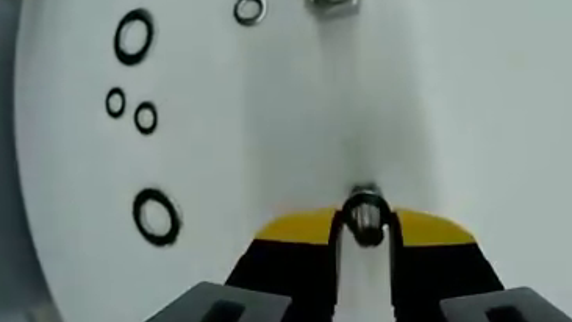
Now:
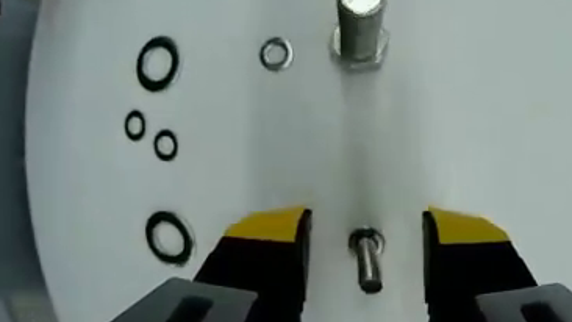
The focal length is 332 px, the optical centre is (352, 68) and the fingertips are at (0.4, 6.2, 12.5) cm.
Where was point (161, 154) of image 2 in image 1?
[142, 128]
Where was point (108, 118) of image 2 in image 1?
[90, 99]
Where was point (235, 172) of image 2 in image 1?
[216, 139]
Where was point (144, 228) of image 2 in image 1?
[131, 209]
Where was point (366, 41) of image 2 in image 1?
out of view
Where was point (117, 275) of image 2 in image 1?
[113, 262]
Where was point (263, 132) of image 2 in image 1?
[242, 91]
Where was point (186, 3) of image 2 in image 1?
out of view
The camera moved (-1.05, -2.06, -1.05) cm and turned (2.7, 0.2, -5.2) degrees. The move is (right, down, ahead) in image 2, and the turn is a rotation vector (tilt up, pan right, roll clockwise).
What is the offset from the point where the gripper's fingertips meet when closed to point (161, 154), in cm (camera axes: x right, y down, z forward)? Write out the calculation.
Match in image 1: (142, 128)
Lens distortion: too large to triangulate
Depth ≈ 17.2 cm
Right of the camera ≈ -11.5 cm
Down from the camera ≈ 5.2 cm
Offset = (right, down, depth) - fingertips = (-11.5, 5.2, 17.2) - (0.4, 6.2, 12.5) = (-11.9, -1.0, 4.7) cm
Would closing now pinch that exact spot? no
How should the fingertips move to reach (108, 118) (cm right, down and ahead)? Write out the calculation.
Match in image 1: (90, 99)
Lens distortion: too large to triangulate
Depth ≈ 17.7 cm
Right of the camera ≈ -16.4 cm
Down from the camera ≈ 3.3 cm
Offset = (right, down, depth) - fingertips = (-16.4, 3.3, 17.7) - (0.4, 6.2, 12.5) = (-16.8, -2.9, 5.2) cm
Would closing now pinch that exact spot? no
